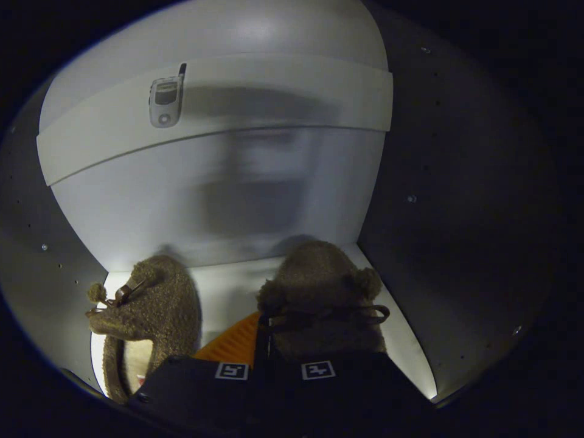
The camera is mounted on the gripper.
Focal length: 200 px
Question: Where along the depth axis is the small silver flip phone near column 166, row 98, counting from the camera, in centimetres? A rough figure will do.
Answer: 8 centimetres

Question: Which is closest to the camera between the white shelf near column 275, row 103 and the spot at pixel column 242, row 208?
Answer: The white shelf near column 275, row 103

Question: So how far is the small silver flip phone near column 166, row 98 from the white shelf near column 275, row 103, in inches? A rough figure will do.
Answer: 3 inches

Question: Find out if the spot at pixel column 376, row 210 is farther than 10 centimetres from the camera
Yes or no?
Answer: Yes

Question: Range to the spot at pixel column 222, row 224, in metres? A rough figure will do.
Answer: 0.16 metres

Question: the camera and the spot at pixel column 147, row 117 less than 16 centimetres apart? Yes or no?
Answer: Yes

